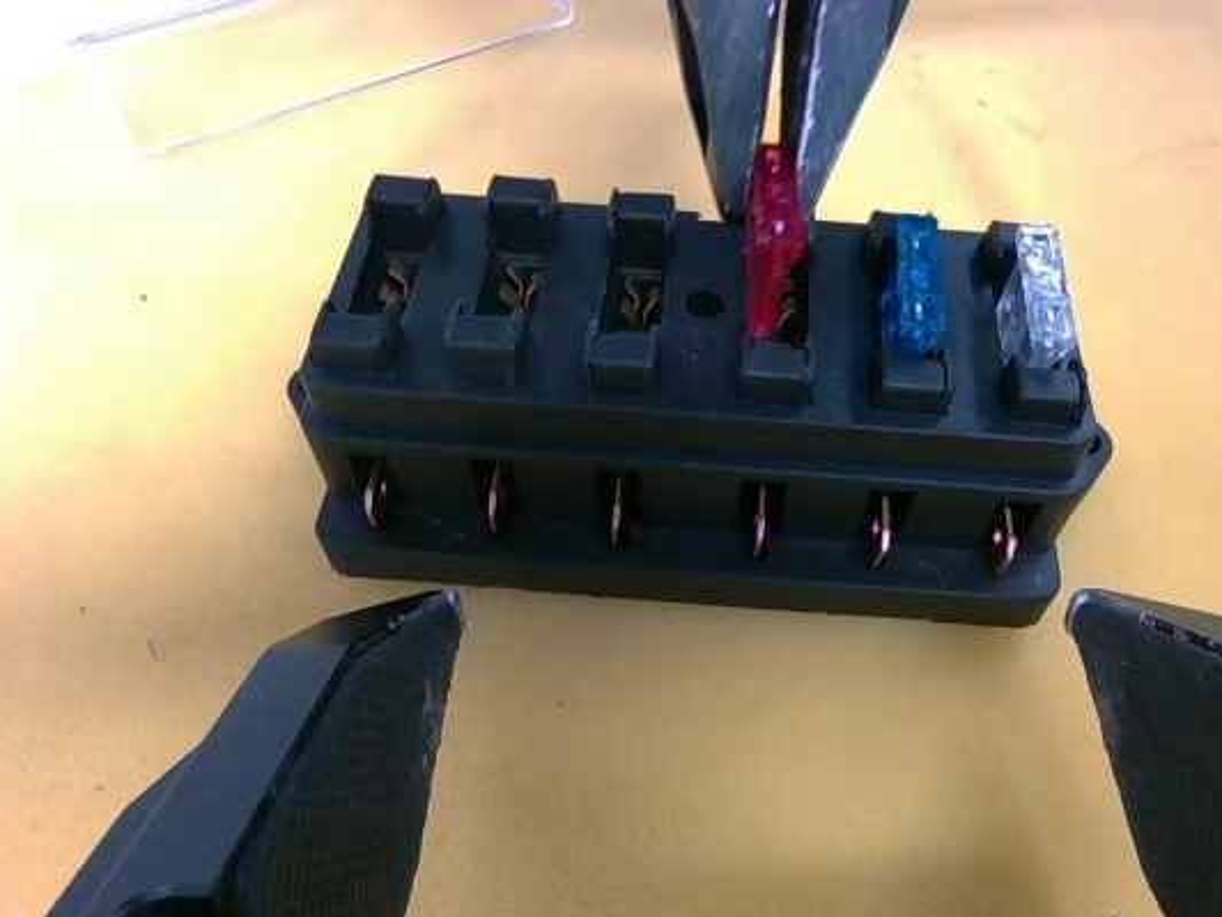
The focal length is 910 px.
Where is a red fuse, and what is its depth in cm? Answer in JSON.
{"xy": [775, 212], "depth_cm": 10.0}
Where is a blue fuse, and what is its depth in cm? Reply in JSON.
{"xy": [913, 322], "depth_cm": 10.2}
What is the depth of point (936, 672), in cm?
11.6
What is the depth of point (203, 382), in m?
0.135
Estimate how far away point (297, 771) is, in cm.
6.4
